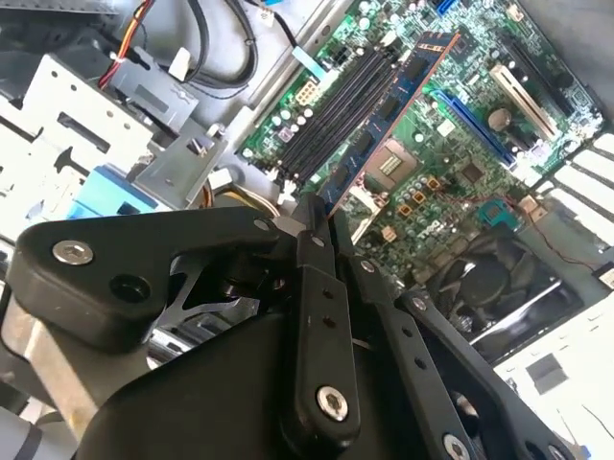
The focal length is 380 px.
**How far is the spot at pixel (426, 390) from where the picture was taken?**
The camera is 73 millimetres from the spot at pixel (426, 390).

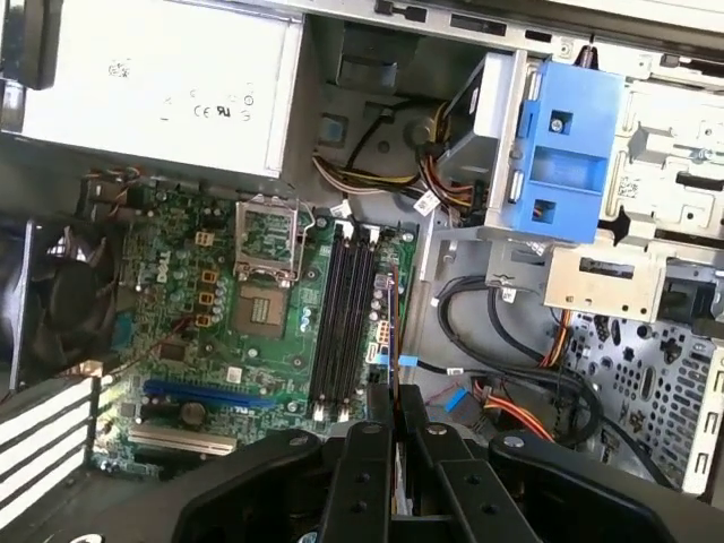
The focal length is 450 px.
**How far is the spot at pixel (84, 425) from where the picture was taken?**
The camera is 367 millimetres from the spot at pixel (84, 425).

